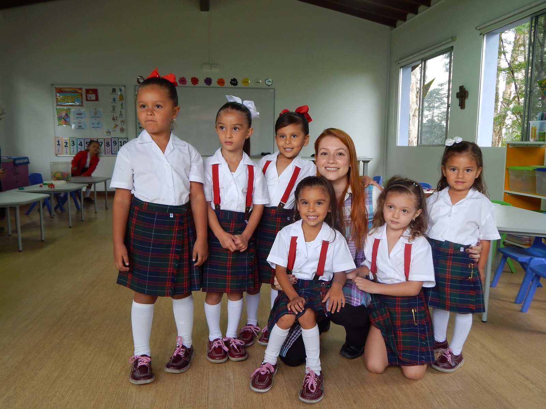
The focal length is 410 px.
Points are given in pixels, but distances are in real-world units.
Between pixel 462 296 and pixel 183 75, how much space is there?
20.9ft

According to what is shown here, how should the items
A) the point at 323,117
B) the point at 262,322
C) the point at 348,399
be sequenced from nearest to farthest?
the point at 348,399 < the point at 262,322 < the point at 323,117

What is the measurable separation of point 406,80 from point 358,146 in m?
1.40

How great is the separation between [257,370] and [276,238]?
51cm

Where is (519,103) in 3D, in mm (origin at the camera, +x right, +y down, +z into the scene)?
(2766, -1130, 4543)

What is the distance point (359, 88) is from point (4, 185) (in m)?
5.89

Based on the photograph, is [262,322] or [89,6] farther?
[89,6]

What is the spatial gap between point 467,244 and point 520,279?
62.0 inches

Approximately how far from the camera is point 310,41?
283 inches

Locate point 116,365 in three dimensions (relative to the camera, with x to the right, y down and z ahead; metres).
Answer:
(-0.65, 0.67, 1.69)

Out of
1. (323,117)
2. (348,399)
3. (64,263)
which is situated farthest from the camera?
(323,117)

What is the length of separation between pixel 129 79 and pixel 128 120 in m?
0.70

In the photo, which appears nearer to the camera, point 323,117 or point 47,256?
point 47,256

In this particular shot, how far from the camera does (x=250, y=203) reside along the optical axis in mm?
1719

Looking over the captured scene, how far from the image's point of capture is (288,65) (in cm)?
719

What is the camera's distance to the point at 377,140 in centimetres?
758

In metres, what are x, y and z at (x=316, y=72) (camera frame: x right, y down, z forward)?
(0.77, -2.36, 7.26)

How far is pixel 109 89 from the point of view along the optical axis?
693cm

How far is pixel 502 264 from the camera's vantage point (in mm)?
2680

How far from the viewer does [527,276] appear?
7.66 ft

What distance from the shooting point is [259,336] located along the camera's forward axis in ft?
6.43

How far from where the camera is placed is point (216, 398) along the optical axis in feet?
4.79

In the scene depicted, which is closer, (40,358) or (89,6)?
(40,358)
